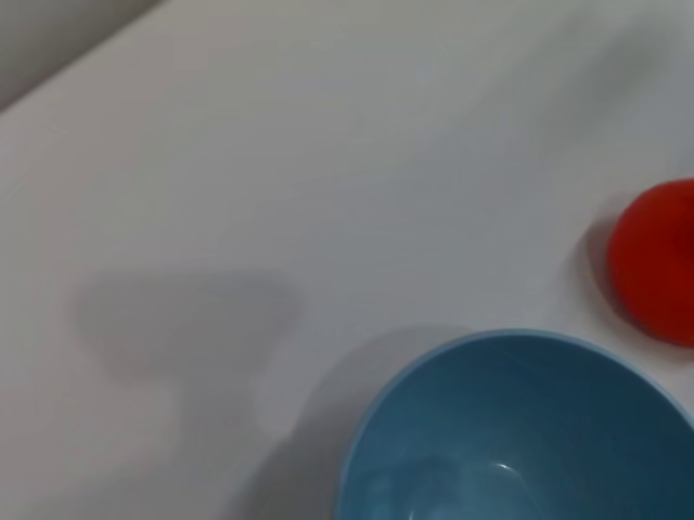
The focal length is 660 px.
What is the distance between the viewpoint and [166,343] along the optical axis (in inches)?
12.20

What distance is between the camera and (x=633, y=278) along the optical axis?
318 mm

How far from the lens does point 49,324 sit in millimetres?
310

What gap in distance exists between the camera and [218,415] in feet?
0.979

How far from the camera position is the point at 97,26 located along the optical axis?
1.308ft

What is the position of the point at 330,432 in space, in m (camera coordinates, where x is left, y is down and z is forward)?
(0.004, 0.077, 0.298)

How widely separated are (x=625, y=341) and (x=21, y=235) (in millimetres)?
300

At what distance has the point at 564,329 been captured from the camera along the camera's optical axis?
326 mm

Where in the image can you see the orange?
[656,261]

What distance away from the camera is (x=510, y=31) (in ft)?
1.313

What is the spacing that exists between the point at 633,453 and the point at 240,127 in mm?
246

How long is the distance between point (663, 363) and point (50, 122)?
1.099ft

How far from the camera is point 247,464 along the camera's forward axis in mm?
291

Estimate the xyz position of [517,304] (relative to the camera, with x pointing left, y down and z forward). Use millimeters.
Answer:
(-89, 21, 330)

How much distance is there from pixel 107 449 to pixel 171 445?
0.027 meters

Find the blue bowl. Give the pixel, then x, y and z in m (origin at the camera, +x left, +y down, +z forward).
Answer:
(521, 434), at (-0.077, 0.073, 0.283)

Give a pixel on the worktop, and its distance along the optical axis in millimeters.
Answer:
[326,142], 360 millimeters
